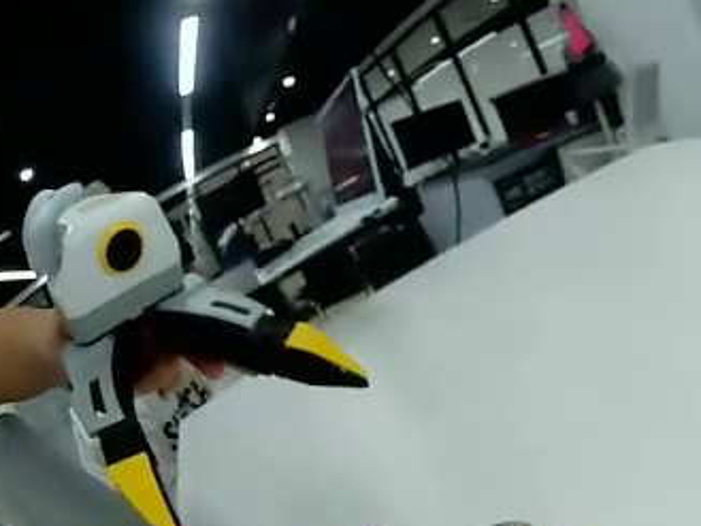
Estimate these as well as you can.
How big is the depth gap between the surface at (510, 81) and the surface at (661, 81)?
1.94 m
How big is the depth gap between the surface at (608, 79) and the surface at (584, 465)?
1.74 m
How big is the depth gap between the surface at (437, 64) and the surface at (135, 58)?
1.49 m
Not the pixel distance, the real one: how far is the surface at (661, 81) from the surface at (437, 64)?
2.89 m
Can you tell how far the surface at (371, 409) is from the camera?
0.36 m
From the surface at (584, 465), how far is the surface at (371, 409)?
0.20 m
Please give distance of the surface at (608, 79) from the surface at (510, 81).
1.86 m
